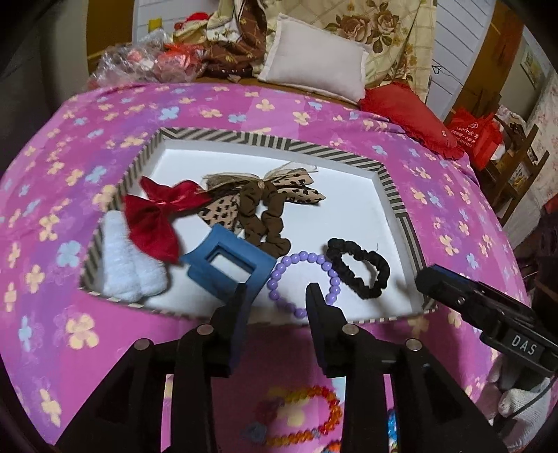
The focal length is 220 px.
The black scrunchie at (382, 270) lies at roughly 0.196 metres from the camera.
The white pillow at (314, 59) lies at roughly 0.583 metres from the camera.
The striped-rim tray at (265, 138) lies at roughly 0.262 metres from the camera.
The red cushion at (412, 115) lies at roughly 0.535 metres from the camera.
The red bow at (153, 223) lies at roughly 0.159 metres from the camera.
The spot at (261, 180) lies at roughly 0.225 metres from the camera.
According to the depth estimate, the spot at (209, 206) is 0.213 metres from the camera.
